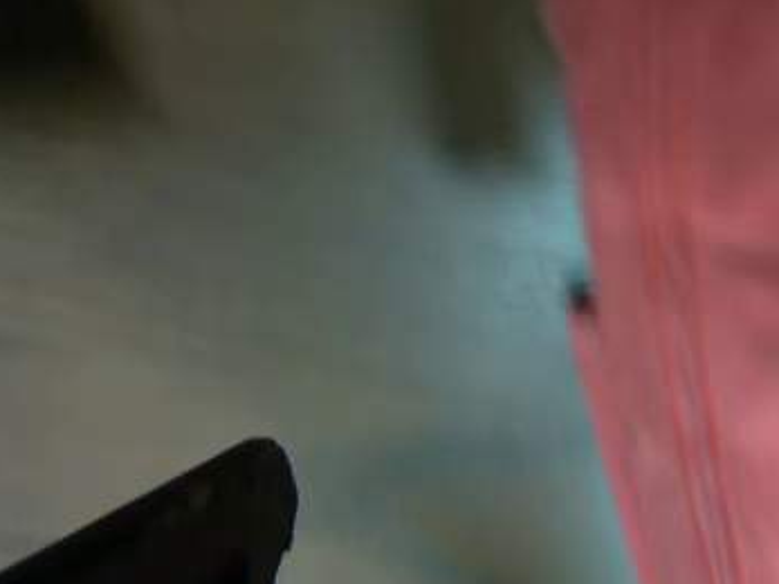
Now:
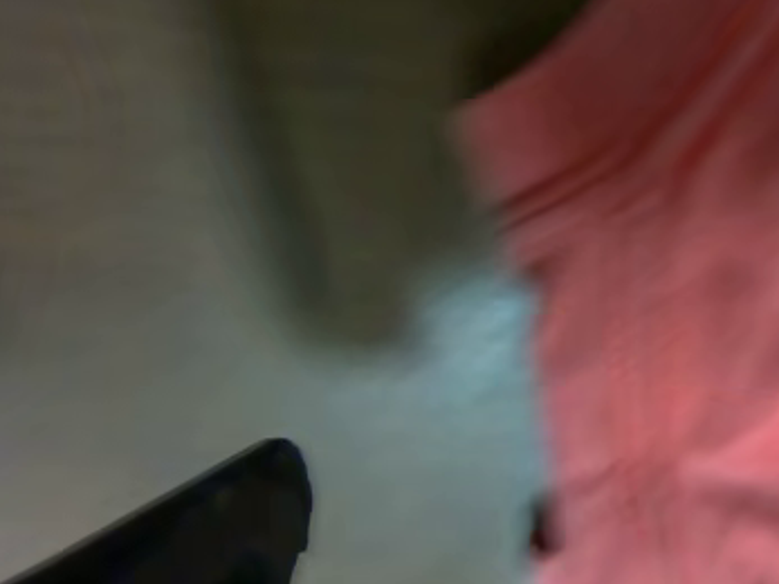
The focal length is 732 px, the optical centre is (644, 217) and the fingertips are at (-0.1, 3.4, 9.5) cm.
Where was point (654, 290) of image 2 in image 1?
[670, 53]
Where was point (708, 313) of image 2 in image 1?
[717, 78]
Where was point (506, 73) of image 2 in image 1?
out of view
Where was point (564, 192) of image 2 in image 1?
out of view
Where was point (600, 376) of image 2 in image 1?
[625, 139]
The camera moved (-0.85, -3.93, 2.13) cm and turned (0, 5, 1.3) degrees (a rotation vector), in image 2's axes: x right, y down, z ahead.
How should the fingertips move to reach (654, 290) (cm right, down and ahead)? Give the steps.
Match in image 1: (670, 53)
Lens distortion: small
With the camera's turn undone = (670, 53) rotated by (0, -5, -1.3) degrees = (602, 53)
Shift in y = 53 - 290 = -237 px
Pixels from centre = 53 - 217 = -164 px
Depth = (focal length * move down - pixels from centre * move ahead) / shift = (732 * (-3.93) - (-164) * 2.13) / (-237) = (-2876.76 - (-349.32)) / (-237) = -2527.44 / (-237) = 10.7 cm
Right of the camera = (x - centre x) * depth / focal length = (654 - 644) * 10.7 / 732 = 0.1 cm
Down from the camera = (y - centre y) * depth / focal length = (290 - 217) * 10.7 / 732 = 1.1 cm
From the fingertips = (right, down, depth) - fingertips = (0.1, 1.1, 10.7) - (-0.1, 3.4, 9.5) = (0.2, -2.3, 1.2) cm
Between the fingers? no
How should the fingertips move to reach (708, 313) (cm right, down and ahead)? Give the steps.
Match in image 1: (717, 78)
Lens distortion: small
With the camera's turn undone = (717, 78) rotated by (0, -5, -1.3) degrees = (650, 78)
Shift in y = 78 - 313 = -235 px
Pixels from centre = 78 - 217 = -139 px
Depth = (focal length * move down - pixels from centre * move ahead) / shift = (732 * (-3.93) - (-139) * 2.13) / (-235) = (-2876.76 - (-296.07)) / (-235) = -2580.69 / (-235) = 11.0 cm
Right of the camera = (x - centre x) * depth / focal length = (708 - 644) * 11.0 / 732 = 1.0 cm
Down from the camera = (y - centre y) * depth / focal length = (313 - 217) * 11.0 / 732 = 1.4 cm
From the fingertips = (right, down, depth) - fingertips = (1.0, 1.4, 11.0) - (-0.1, 3.4, 9.5) = (1.1, -2.0, 1.5) cm
Between the fingers? no
